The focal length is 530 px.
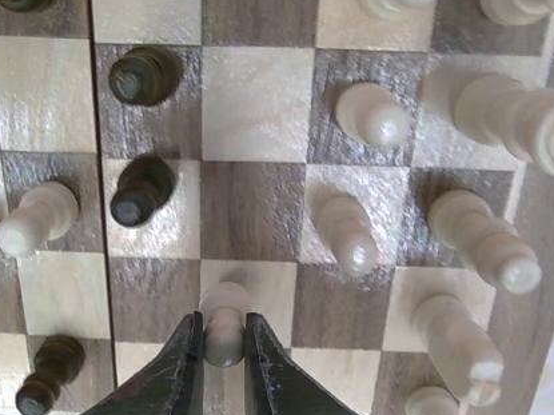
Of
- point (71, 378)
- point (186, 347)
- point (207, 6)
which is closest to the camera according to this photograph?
point (186, 347)

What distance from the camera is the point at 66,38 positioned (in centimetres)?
13.9

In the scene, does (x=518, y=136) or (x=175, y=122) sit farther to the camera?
(x=175, y=122)

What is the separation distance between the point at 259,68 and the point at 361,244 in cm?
5.4

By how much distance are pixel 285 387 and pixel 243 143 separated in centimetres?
7.8

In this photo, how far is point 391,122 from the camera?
121mm

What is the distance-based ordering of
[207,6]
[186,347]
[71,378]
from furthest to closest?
1. [71,378]
2. [207,6]
3. [186,347]

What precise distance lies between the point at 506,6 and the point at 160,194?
0.096 meters

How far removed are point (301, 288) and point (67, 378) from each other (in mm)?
79

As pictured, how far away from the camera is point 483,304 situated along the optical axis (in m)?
0.168

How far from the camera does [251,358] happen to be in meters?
0.107

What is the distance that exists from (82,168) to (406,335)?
114mm

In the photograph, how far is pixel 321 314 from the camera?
0.546 ft

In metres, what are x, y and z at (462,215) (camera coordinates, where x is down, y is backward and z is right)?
(0.002, -0.143, 0.049)

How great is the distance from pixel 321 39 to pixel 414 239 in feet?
0.210

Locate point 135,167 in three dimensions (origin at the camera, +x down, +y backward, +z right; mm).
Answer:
(-11, -142, -39)

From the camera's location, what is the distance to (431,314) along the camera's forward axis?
15.9 cm

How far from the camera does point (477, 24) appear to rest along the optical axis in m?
0.143

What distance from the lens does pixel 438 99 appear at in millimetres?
148

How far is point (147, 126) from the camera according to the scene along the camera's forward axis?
0.480 feet

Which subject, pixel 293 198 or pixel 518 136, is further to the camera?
pixel 293 198

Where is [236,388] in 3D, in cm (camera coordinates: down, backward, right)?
(6.2, -17.4, -1.4)
